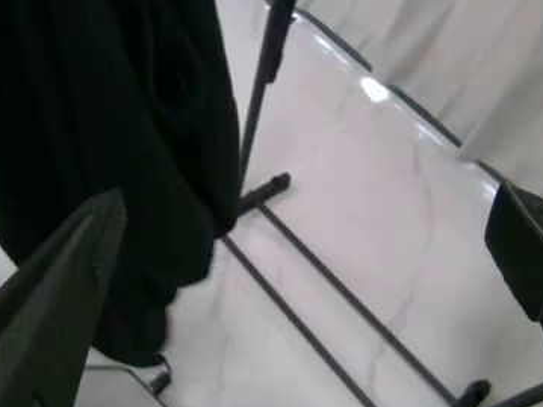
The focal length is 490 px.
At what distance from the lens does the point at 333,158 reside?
1.546 metres

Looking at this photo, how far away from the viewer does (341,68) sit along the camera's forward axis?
1805 millimetres

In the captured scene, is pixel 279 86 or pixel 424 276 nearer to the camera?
pixel 424 276

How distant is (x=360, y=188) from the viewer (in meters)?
1.499

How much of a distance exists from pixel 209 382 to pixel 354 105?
1.060m

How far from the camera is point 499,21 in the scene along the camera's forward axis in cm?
144.3

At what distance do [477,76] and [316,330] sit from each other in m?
0.971

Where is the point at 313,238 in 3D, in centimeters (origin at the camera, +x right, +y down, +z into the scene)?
(11.7, 9.6, 135.8)

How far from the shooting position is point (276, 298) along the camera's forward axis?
47.87 inches

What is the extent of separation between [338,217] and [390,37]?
67.6 cm

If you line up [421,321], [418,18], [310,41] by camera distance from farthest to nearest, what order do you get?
[310,41] → [418,18] → [421,321]

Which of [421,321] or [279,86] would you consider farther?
[279,86]

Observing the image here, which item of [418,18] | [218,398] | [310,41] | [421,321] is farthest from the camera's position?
[310,41]

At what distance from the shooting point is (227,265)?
1.241 m

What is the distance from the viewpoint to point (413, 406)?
114.2cm

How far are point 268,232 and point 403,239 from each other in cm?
40.1

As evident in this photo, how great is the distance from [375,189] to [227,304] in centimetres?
60.8

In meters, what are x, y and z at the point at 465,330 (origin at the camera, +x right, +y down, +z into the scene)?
(0.514, 0.337, 1.291)

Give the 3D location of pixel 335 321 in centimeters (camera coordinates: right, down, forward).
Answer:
(15.9, 29.5, 122.4)

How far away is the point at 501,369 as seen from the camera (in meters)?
1.247

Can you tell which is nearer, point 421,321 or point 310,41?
point 421,321

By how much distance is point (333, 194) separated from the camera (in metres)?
1.464

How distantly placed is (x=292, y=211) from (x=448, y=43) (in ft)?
2.530
